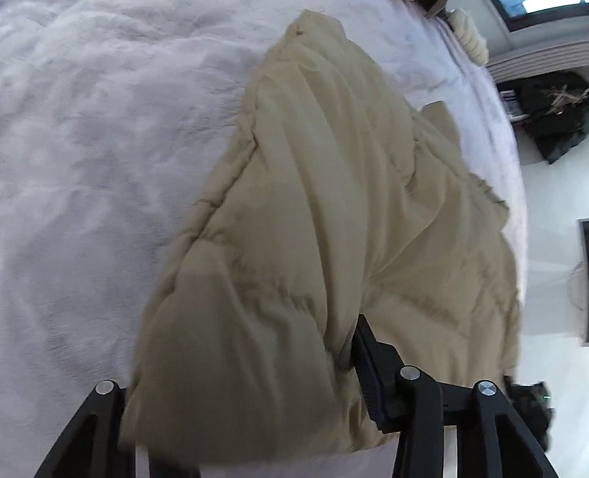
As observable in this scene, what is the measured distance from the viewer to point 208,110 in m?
0.154

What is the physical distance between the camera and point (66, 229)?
9.8 cm

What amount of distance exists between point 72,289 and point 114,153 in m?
0.076

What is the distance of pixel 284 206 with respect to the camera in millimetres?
91

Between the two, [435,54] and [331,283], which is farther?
[435,54]

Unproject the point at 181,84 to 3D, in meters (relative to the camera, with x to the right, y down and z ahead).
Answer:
(-0.075, -0.104, 0.146)

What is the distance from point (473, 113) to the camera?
55.7cm

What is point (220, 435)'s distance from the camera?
5.9 centimetres

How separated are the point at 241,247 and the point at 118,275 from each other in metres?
0.075

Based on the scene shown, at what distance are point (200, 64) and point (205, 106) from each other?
0.136 feet

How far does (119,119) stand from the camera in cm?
12.2

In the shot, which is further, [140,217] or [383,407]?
[140,217]

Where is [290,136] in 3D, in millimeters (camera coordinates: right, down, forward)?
(-2, -42, 105)

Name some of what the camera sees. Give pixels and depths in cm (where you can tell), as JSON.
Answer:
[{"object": "puffy beige quilted jacket", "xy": [316, 172], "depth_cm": 10.5}, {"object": "pale lilac cover", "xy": [54, 151]}]

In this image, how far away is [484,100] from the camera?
2.335 feet

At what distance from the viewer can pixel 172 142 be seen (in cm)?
13.8

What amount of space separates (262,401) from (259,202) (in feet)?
0.212

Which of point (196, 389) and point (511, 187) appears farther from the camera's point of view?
point (511, 187)
